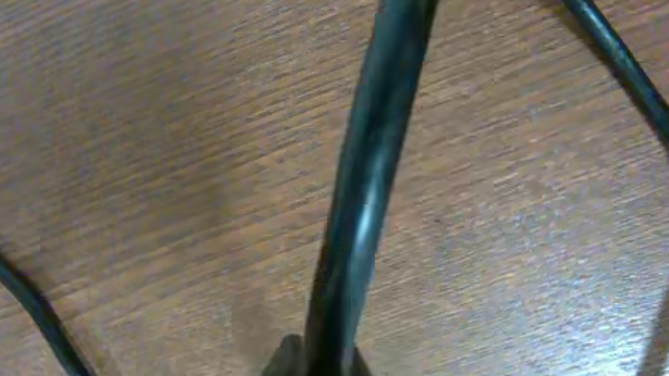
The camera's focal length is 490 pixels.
Euclidean distance the surface at (x=78, y=14) to the surface at (x=633, y=41) (cm):
18.4
Euclidean distance the surface at (x=142, y=324) to the surface at (x=81, y=102) (cm):
8.1
Euclidean distance the surface at (x=206, y=129) to the surface at (x=206, y=227) (cm):
3.3
